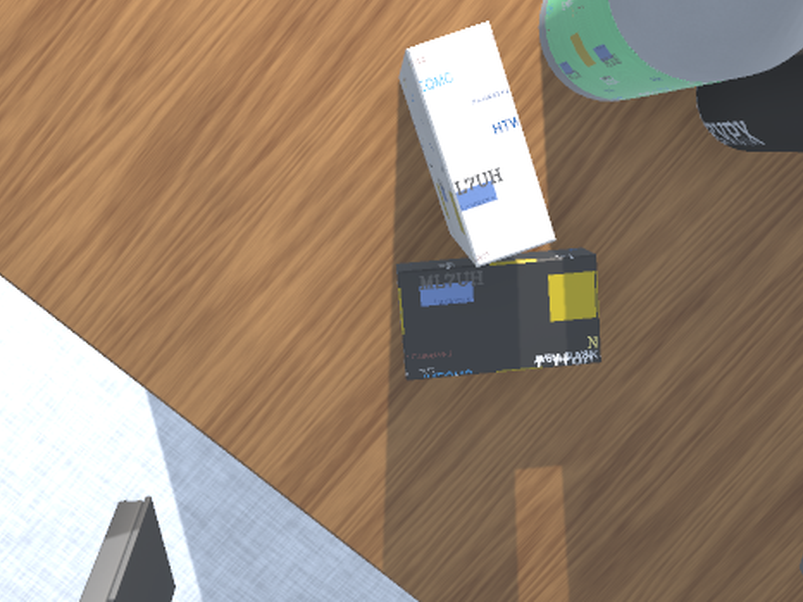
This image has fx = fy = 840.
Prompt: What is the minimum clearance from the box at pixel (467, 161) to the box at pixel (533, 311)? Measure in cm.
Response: 1 cm

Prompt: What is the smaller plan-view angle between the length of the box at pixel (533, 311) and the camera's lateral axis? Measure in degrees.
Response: 5°

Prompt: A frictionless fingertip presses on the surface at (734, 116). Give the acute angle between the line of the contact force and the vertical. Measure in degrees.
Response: 90°

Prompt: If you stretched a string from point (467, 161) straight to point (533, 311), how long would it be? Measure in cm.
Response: 11 cm

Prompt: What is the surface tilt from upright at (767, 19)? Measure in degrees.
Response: 27°

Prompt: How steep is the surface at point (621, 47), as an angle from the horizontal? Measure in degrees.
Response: 90°

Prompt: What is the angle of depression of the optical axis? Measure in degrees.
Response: 79°

